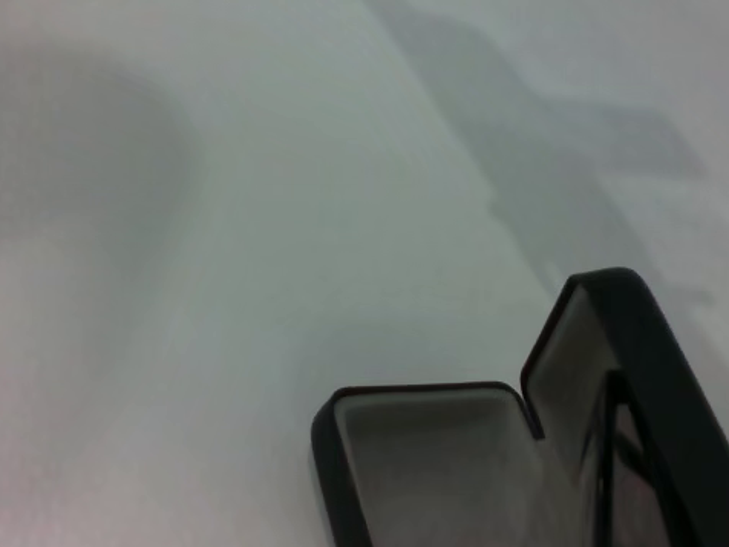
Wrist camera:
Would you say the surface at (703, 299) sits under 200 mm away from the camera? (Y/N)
N

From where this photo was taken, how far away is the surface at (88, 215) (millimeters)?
288

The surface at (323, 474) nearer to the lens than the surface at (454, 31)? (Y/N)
Y

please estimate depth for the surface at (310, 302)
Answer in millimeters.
308

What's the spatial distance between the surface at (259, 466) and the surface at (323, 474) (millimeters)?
18

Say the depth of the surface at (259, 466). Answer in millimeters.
263

